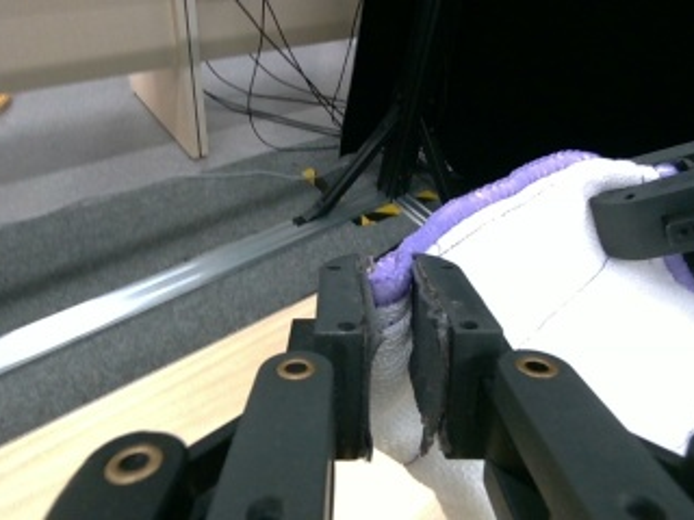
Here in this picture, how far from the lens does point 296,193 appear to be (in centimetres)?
153.3

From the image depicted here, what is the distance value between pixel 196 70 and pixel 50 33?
37.4 cm

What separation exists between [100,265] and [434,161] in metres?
0.96

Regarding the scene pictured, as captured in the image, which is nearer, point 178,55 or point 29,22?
point 29,22

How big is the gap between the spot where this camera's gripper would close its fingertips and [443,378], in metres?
0.04

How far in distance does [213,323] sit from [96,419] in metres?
0.84

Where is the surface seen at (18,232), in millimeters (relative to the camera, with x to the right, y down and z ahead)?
(-882, -73, 1259)

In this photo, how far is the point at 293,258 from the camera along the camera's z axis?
1331 millimetres

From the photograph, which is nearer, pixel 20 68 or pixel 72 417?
pixel 72 417

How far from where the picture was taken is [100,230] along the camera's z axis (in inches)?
51.56

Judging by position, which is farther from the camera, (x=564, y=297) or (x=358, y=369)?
(x=564, y=297)

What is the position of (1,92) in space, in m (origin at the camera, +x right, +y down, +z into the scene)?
(-0.851, -0.414, 1.153)

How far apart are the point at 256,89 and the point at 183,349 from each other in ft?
4.28

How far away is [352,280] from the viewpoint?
0.09m

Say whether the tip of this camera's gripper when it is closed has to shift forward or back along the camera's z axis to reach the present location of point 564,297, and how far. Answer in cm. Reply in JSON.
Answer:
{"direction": "forward", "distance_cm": 3.1}

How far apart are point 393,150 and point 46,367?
3.497 feet

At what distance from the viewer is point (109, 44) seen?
1.24 m

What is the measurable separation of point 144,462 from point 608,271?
5.80 inches

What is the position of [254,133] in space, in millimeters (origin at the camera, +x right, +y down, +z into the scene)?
(-344, -474, 1761)

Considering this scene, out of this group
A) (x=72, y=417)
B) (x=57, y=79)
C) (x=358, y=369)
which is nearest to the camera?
(x=358, y=369)

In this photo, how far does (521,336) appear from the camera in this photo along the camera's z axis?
0.14 meters

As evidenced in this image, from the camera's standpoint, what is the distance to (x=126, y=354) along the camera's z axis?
41.31 inches

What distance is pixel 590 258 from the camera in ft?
0.49

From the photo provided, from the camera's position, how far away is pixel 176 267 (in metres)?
1.23

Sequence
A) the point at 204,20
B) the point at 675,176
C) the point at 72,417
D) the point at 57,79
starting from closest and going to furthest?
the point at 675,176 < the point at 72,417 < the point at 57,79 < the point at 204,20

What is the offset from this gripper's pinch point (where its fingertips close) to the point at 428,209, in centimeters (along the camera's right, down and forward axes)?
(25.5, -17.4, 142.4)

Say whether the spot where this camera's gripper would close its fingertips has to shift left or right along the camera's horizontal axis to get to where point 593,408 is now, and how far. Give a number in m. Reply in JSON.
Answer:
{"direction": "right", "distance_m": 0.020}
